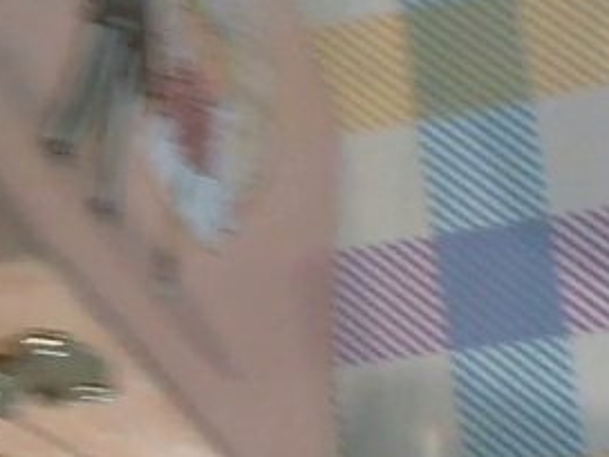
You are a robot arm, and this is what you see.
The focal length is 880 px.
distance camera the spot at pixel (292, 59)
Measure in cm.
In this image, the depth of the spot at pixel (292, 59) is roughly 29.0 cm.
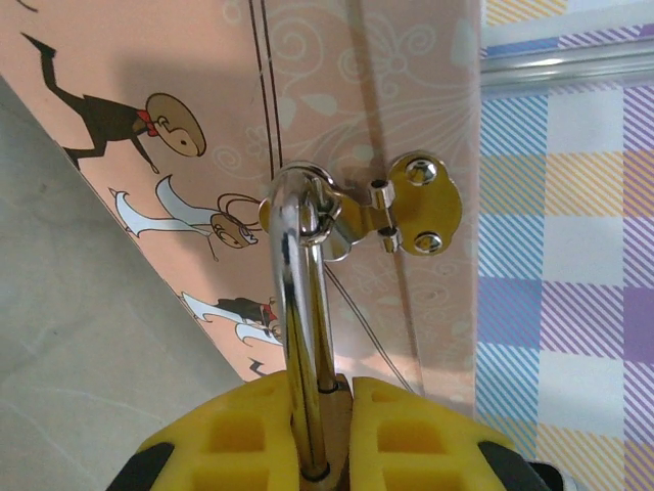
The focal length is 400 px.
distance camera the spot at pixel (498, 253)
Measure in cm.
In this image, the depth of the spot at pixel (498, 253) is roughly 54.7 cm.
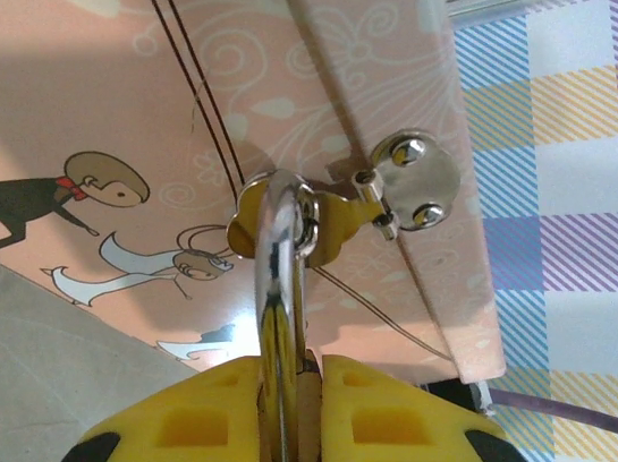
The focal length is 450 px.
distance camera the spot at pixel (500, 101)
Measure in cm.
In this image, the depth of the spot at pixel (500, 101) is roughly 57.8 cm.
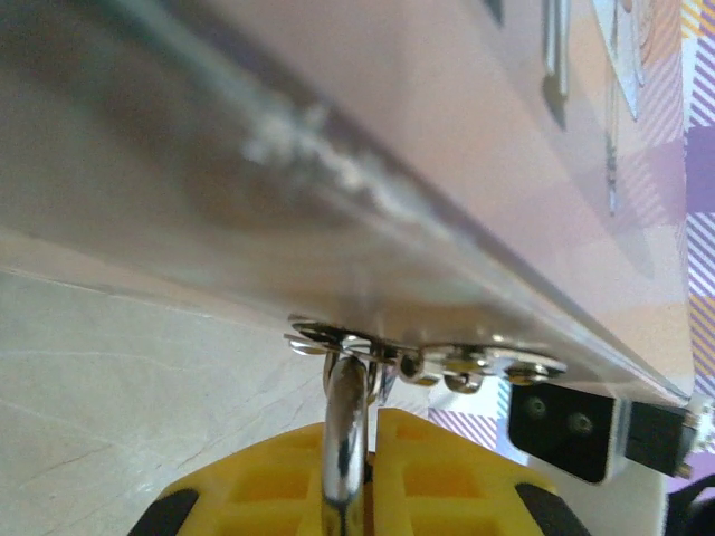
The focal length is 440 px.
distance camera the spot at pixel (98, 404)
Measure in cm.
In this image, the depth of the spot at pixel (98, 404) is roughly 12.3 cm.
